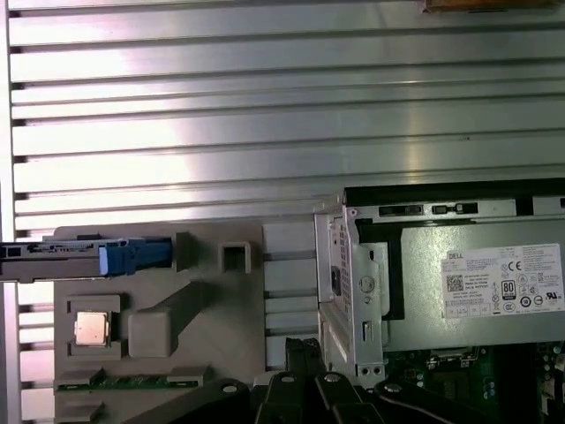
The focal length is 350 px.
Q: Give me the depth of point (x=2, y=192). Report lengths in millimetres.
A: Around 370 mm.
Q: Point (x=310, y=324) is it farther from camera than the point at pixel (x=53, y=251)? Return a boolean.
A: True
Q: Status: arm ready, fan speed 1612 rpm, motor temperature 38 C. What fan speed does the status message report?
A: 1612 rpm
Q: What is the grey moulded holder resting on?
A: The ribbed metal surface
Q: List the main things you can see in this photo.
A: There is an open computer case with a labelled power supply, a grey holder with parts in it, a square chip, a green circuit strip, a blue connector piece, a black gripper and a ribbed metal surface.
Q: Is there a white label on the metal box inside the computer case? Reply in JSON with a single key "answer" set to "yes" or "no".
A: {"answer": "yes"}
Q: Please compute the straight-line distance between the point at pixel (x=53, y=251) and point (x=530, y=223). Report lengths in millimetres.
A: Around 299 mm.
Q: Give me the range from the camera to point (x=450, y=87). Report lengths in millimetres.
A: Around 383 mm.
